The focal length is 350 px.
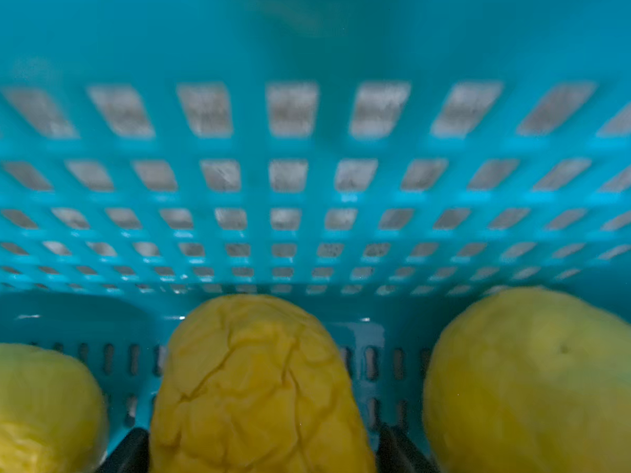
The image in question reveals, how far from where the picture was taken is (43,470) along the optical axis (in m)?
0.067

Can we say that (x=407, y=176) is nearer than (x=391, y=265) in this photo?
Yes

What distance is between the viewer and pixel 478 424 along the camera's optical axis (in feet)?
0.280

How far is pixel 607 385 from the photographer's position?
0.072 m

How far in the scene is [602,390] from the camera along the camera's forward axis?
0.233 feet

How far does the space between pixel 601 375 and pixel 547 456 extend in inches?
0.68

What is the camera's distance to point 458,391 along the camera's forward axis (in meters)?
0.092

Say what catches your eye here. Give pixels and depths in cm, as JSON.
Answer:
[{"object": "teal basket", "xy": [235, 17], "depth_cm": 3.3}, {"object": "wrinkled yellow-orange fruit", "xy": [262, 398], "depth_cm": 6.9}]

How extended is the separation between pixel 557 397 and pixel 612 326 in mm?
23

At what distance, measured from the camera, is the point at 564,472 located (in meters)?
0.070

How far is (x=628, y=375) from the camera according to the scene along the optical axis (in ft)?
0.241

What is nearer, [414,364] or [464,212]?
[464,212]

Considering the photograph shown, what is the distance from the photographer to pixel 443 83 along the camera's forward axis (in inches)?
1.68

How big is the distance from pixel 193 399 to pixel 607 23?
79 millimetres

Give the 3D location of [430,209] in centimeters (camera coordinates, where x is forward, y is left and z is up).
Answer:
(6.8, -2.0, 0.5)

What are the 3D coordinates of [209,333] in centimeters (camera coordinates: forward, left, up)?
(7.9, 2.5, -2.1)

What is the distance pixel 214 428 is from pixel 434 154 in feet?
0.197

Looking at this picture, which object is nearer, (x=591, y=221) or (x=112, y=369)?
(x=591, y=221)
